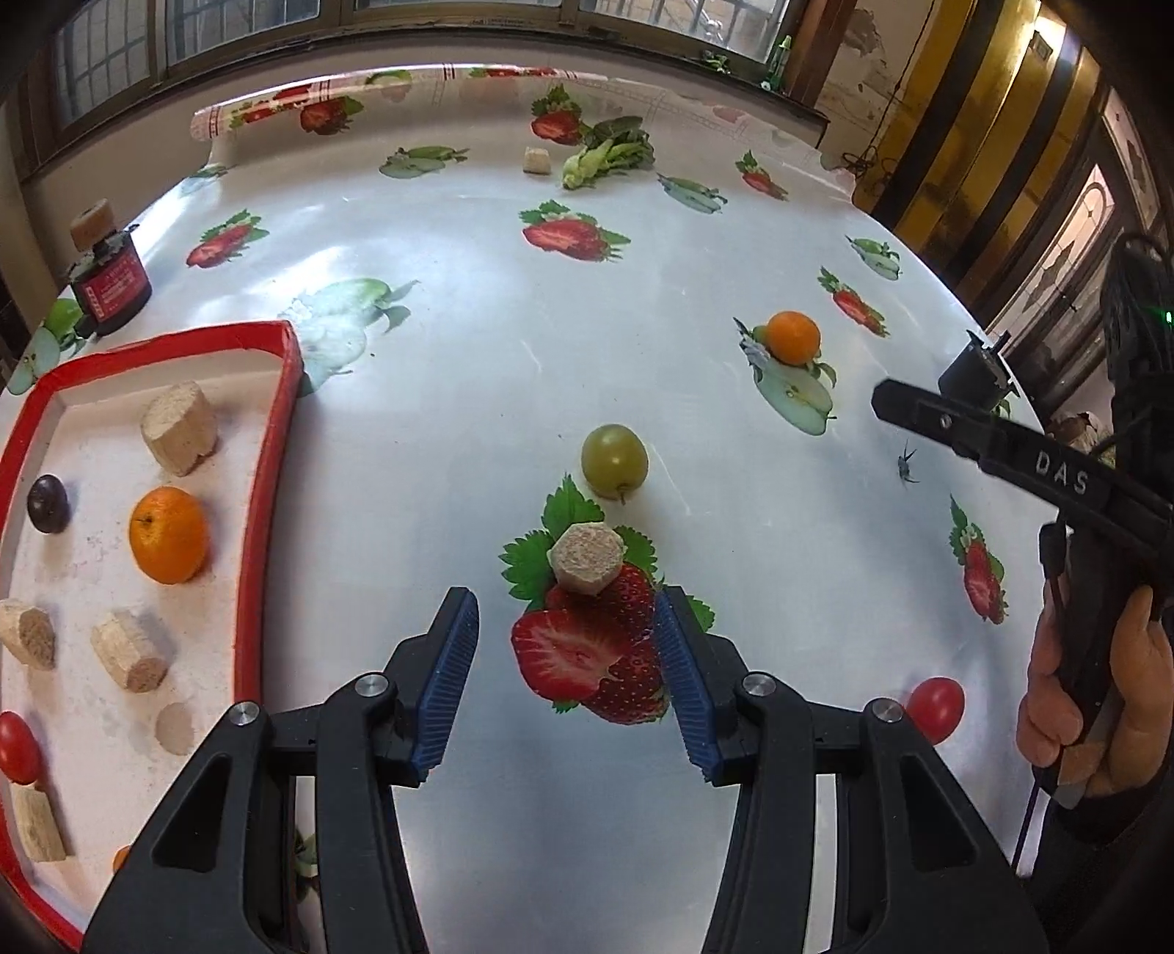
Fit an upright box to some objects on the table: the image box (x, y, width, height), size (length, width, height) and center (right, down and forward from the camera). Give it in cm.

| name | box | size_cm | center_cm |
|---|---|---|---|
| green grape | [581, 424, 68, 78] | [2.4, 2.2, 2.2] | [0.9, -0.3, 17.6] |

